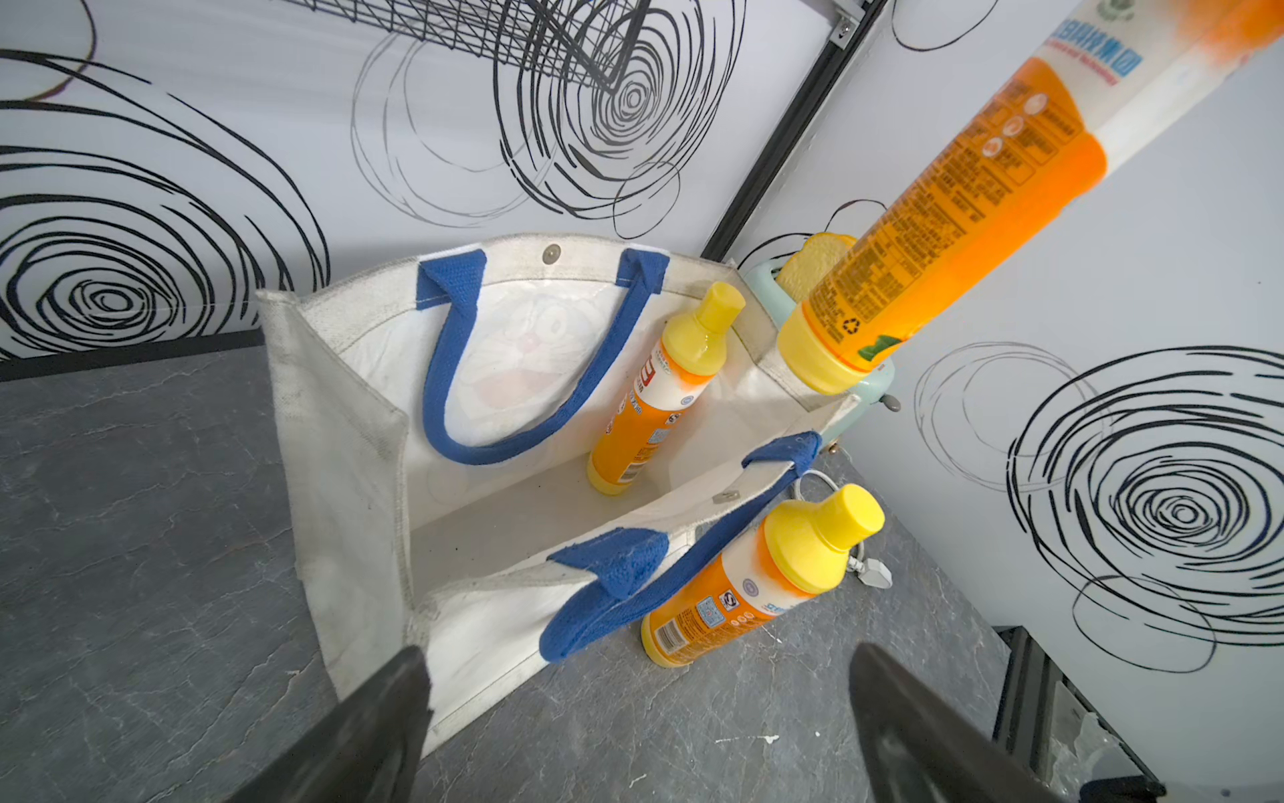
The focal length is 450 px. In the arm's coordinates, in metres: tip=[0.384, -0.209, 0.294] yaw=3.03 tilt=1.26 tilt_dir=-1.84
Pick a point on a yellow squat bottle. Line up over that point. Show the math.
Yellow squat bottle: pixel (782, 561)
Going straight down, the gripper lands at: (442, 790)
Gap right in the picture ≈ 0.141 m
Gap up in the picture ≈ 0.090 m
Picture right, in the arm's axes = (cos(yaw), sin(yaw)) = (cos(3.03), sin(3.03)) = (-0.994, 0.111)
Picture up, in the arm's axes = (-sin(yaw), cos(yaw)) = (-0.111, -0.994)
Move = gap right * picture right + gap up * picture up = 0.141 * (-0.994, 0.111) + 0.090 * (-0.111, -0.994) = (-0.150, -0.074) m
Goal = tip + move = (0.384, -0.209) + (-0.150, -0.074) = (0.234, -0.283) m
Length of the move = sqrt((-0.150)^2 + (-0.074)^2) = 0.167 m
Lined up before moving (within 0.02 m)? 0.167 >= 0.02, so no
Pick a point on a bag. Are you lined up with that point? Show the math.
Bag: pixel (452, 369)
Going straight down, the gripper lands at: (442, 790)
Gap right in the picture ≈ -0.066 m (as if seen from straight overhead; perspective puts the point's pixel right of the landing spot)
Gap up in the picture ≈ 0.167 m
Picture right, in the arm's axes = (cos(yaw), sin(yaw)) = (cos(3.03), sin(3.03)) = (-0.994, 0.111)
Picture up, in the arm's axes = (-sin(yaw), cos(yaw)) = (-0.111, -0.994)
Move = gap right * picture right + gap up * picture up = -0.066 * (-0.994, 0.111) + 0.167 * (-0.111, -0.994) = (0.047, -0.173) m
Goal = tip + move = (0.384, -0.209) + (0.047, -0.173) = (0.431, -0.382) m
Length of the move = sqrt(0.047^2 + (-0.173)^2) = 0.179 m
Lined up (within 0.02 m)? 0.179 >= 0.02, so no
